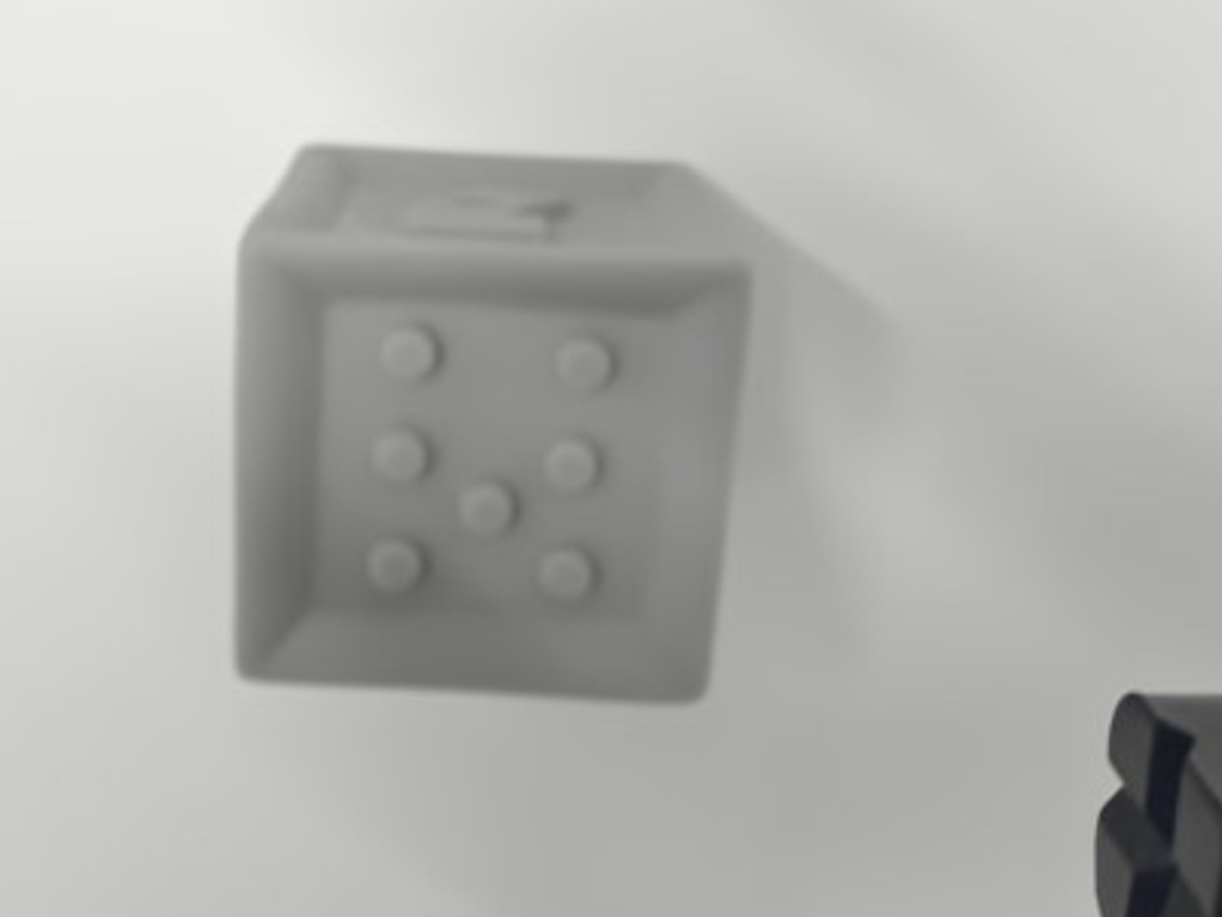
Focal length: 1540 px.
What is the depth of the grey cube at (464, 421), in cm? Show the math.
True size ≈ 5.4 cm
Edges: (238, 409), (732, 436)
Size in pixels = sqrt((732 - 238)^2 + (436 - 409)^2) = 495 px
Depth = focal length * true size / size in pixels = 1540 * 5.4 / 495 = 16.8 cm
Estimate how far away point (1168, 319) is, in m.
0.22
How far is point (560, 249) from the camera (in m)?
0.17
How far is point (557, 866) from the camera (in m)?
0.24
